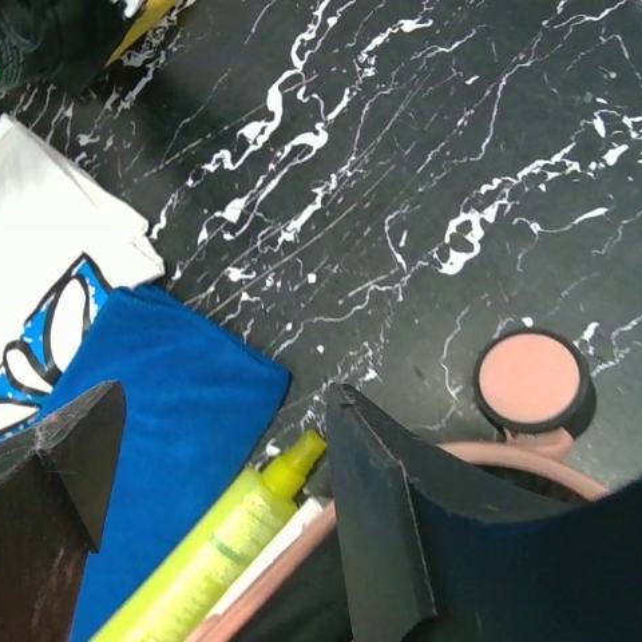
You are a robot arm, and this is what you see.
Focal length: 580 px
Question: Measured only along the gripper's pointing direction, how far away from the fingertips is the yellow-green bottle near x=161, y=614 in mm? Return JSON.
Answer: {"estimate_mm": 10}

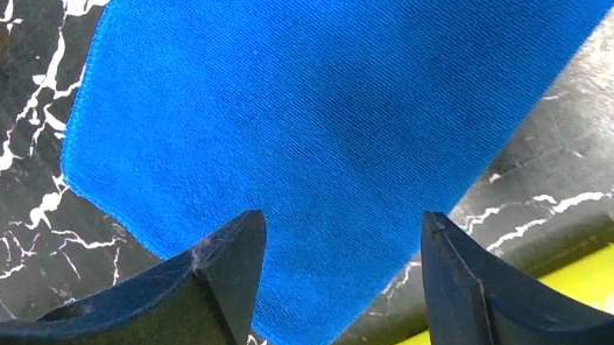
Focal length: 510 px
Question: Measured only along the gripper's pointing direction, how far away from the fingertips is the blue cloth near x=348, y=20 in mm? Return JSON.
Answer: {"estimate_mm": 69}

